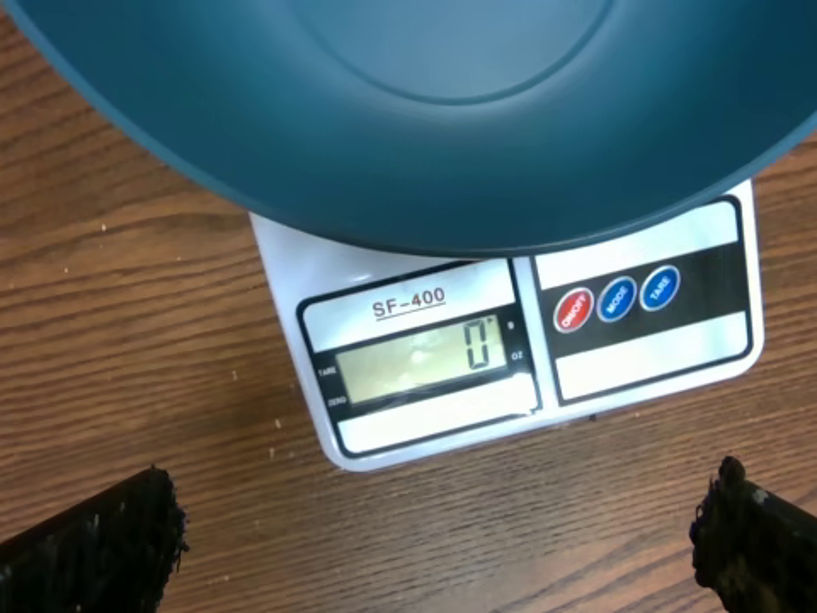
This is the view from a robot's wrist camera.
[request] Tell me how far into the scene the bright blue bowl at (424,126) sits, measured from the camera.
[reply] about 146 mm
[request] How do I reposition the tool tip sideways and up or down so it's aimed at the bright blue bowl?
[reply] left 6 mm, then up 51 mm
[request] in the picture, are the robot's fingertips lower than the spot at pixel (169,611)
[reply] no
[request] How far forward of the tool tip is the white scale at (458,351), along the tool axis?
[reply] about 82 mm
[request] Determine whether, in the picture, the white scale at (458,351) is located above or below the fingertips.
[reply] above
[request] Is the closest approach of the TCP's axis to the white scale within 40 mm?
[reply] yes
